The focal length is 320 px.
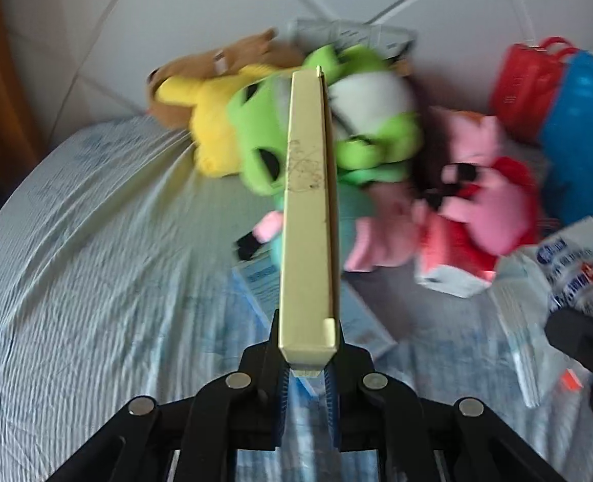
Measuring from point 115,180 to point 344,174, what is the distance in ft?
1.225

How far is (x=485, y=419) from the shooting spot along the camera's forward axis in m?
0.056

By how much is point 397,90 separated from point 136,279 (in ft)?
1.242

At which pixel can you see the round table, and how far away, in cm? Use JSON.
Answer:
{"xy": [73, 283], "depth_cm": 34.2}

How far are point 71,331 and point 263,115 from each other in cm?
33.7

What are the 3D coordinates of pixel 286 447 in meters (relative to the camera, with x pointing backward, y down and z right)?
(-0.250, 0.195, -0.010)

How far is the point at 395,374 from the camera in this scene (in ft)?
0.976

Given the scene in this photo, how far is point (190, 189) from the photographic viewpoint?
450mm

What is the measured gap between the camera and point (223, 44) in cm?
52.9

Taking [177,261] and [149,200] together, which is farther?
[149,200]

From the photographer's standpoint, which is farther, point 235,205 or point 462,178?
point 235,205

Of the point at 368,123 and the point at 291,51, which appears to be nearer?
the point at 368,123

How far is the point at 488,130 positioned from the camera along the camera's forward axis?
30.4cm

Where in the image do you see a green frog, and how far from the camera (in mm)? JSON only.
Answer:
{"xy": [355, 140], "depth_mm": 293}

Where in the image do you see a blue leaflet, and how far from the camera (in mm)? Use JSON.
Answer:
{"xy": [263, 283], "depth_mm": 339}

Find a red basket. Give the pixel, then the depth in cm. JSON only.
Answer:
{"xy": [529, 89], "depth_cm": 48.7}

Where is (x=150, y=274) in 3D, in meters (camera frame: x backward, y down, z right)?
(-0.359, 0.041, -0.181)

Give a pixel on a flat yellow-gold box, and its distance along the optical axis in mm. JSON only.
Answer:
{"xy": [308, 222], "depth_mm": 76}

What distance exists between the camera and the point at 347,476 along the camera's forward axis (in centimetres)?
23.3

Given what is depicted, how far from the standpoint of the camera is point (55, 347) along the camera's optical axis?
28.5 cm

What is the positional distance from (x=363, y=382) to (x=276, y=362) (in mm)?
26

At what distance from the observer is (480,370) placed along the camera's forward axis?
0.969 feet
